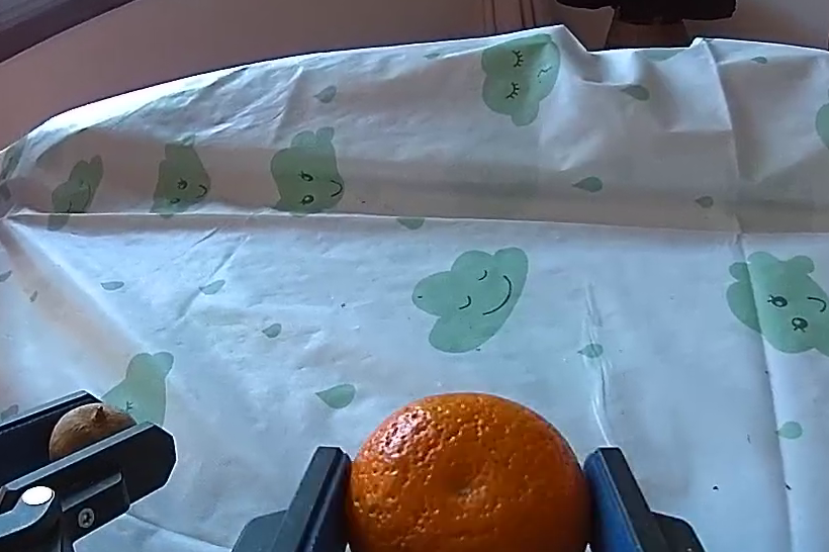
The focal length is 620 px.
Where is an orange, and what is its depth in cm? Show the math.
Location: (469, 497)
Edges: (346, 511), (589, 511)
Span in pixels = 589 - 346 = 243 px
Physical span ~ 4.2 cm
Distance = focal length * physical span / span in pixels = 620 * 4.2 / 243 = 10.7 cm
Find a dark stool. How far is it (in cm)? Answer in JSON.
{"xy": [655, 0], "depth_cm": 162.5}
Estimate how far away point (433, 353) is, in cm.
22.0
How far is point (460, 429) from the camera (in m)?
0.107
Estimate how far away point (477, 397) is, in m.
0.114
